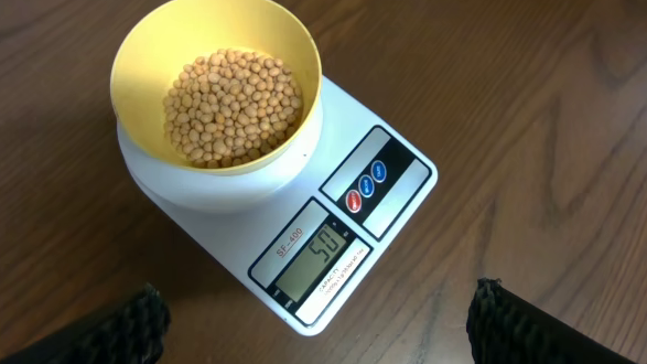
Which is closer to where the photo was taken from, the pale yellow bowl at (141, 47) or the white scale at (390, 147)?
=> the pale yellow bowl
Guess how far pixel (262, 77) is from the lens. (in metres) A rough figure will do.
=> 0.24 metres
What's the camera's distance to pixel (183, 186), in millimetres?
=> 229 millimetres
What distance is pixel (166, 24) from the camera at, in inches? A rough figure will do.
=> 9 inches
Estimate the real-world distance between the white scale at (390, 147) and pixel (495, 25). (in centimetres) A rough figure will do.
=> 17 centimetres
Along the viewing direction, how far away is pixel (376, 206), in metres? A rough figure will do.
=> 0.25 metres
